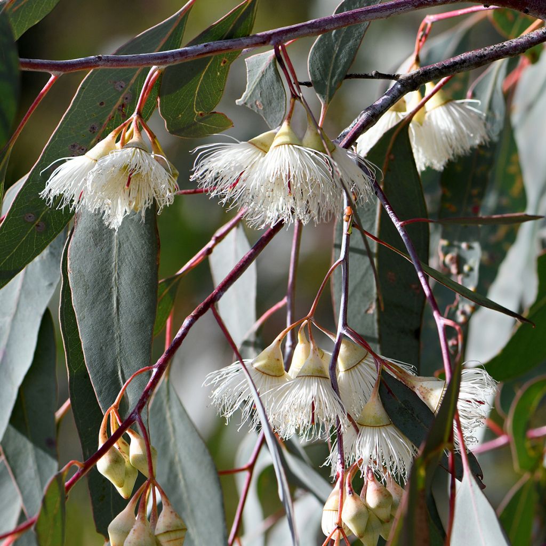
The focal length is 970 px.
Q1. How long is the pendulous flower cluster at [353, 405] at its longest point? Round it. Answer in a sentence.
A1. The real-world length of the pendulous flower cluster at [353, 405] comes to approximately 8 centimeters.

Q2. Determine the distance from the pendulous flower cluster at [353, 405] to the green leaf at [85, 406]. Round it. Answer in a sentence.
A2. The distance of the pendulous flower cluster at [353, 405] from the green leaf at [85, 406] is about 10 centimeters.

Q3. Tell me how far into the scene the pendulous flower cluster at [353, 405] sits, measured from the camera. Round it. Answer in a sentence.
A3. Along the camera's viewing axis, the pendulous flower cluster at [353, 405] is 28 centimeters out.

